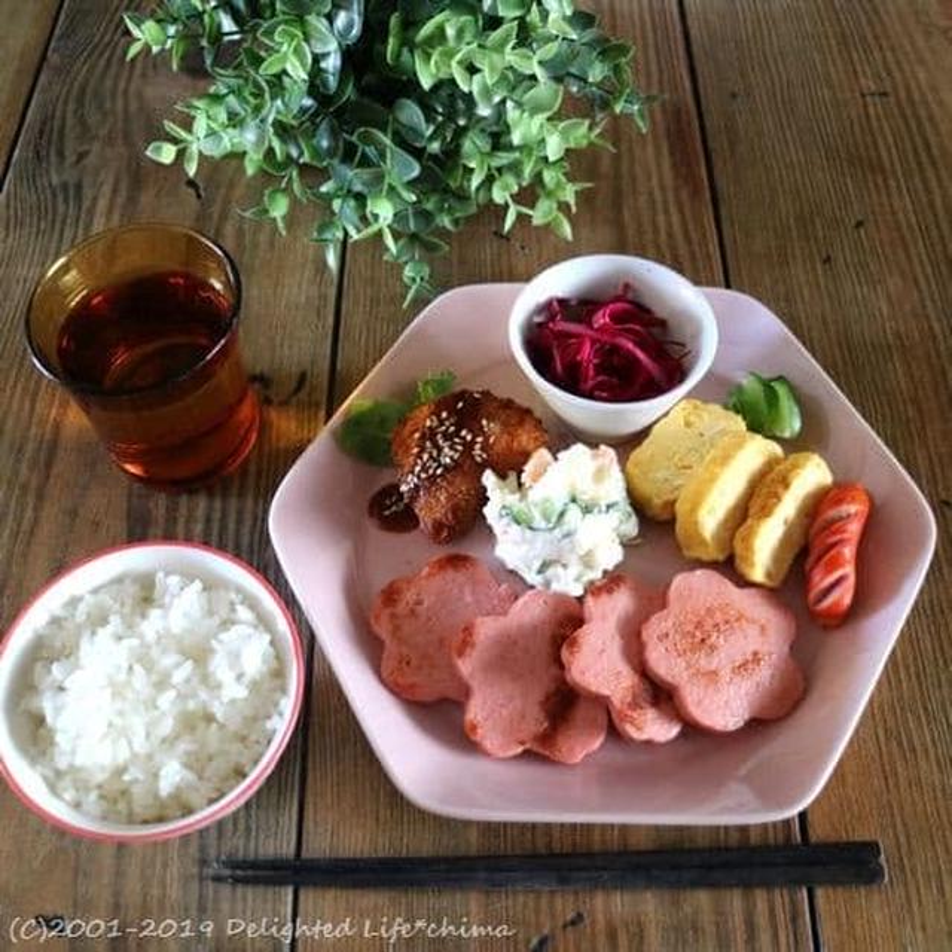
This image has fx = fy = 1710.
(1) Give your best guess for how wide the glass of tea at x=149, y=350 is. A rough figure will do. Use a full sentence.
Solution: The span of the glass of tea at x=149, y=350 from edge to edge is 3 inches.
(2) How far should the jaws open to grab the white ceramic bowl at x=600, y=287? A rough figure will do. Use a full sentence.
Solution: The real-world width of the white ceramic bowl at x=600, y=287 is close to 3 inches.
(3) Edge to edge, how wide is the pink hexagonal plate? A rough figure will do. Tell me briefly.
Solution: For the pink hexagonal plate, the width is 9 inches.
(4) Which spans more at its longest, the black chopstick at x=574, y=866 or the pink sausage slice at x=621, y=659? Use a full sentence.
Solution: Taking the black chopstick at x=574, y=866 and the pink sausage slice at x=621, y=659 at their real sizes, the bigger is the black chopstick.
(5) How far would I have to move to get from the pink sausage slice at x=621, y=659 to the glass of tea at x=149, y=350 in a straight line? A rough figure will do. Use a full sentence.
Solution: From the pink sausage slice at x=621, y=659 to the glass of tea at x=149, y=350 it is 8 inches.
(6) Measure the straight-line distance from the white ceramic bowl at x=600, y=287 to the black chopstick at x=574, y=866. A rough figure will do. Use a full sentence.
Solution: Measured in 3D, the distance from the white ceramic bowl at x=600, y=287 to the black chopstick at x=574, y=866 is 9 inches.
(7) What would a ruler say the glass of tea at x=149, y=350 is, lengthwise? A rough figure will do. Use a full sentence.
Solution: In real life, the glass of tea at x=149, y=350 is about 4 inches long.
